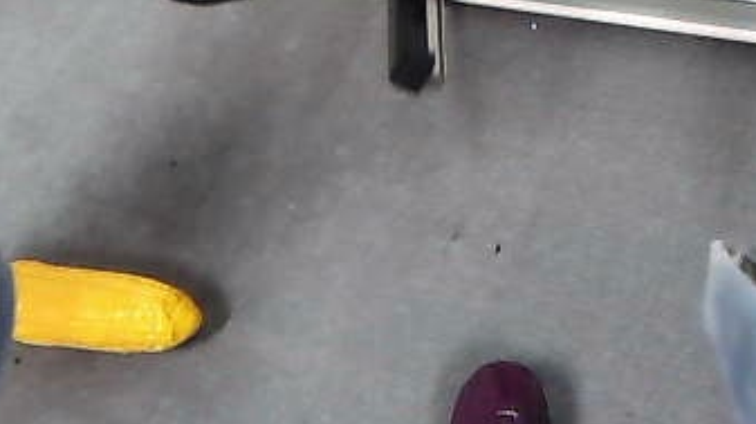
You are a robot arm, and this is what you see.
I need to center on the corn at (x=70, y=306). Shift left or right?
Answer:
left
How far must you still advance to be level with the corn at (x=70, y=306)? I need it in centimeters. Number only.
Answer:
32.8
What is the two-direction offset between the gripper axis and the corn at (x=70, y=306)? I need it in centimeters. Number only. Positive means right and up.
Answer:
(-15.5, -22.4)
